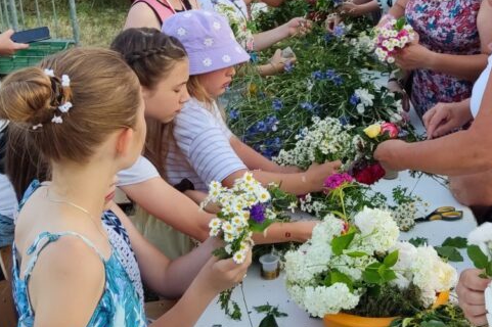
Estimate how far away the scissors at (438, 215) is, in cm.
254.2
